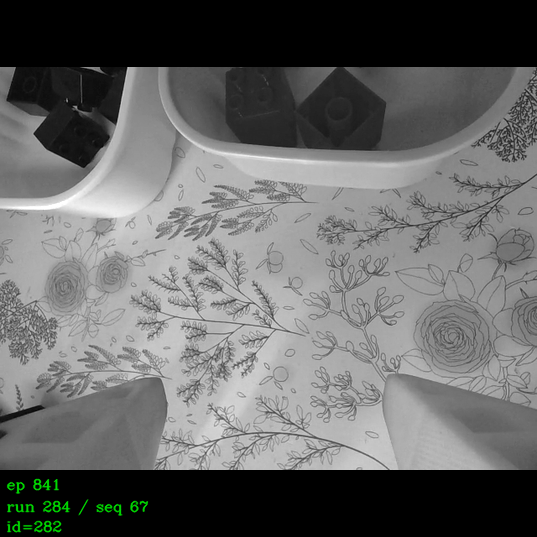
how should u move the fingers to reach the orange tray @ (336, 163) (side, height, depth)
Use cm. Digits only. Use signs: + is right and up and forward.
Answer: (+2.6, +5.4, +7.1)
